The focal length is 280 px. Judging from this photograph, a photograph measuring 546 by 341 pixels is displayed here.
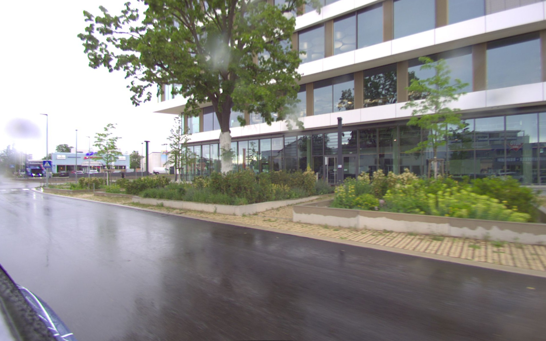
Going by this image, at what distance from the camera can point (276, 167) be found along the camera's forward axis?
70.3 metres

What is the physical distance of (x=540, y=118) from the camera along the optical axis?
17337 millimetres

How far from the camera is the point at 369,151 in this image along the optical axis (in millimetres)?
57729

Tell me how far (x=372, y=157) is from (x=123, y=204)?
169 ft

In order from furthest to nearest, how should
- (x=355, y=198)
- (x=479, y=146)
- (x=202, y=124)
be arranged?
(x=202, y=124)
(x=479, y=146)
(x=355, y=198)

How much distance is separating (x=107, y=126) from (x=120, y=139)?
1.64 meters

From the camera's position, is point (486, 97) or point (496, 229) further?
point (486, 97)

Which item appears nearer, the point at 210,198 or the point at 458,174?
the point at 210,198

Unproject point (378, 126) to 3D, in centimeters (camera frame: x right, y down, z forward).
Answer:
(887, -344, 2299)

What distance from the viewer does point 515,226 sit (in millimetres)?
5478

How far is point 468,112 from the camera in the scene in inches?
766

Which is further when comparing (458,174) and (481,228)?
(458,174)

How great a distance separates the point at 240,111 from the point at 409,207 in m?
6.31

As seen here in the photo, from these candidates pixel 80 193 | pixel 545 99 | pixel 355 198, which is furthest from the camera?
pixel 80 193

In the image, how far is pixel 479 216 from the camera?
614 centimetres

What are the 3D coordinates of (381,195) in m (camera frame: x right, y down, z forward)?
(4.67, 1.03, 11.79)

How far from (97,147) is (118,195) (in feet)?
41.5

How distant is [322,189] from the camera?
1655 centimetres

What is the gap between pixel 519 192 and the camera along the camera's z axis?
22.2 ft

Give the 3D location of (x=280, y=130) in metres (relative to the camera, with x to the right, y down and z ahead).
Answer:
(1.18, -3.76, 28.04)

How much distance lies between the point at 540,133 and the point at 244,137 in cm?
2403

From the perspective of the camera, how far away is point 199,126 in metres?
36.8

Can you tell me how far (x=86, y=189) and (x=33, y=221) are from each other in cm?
1739
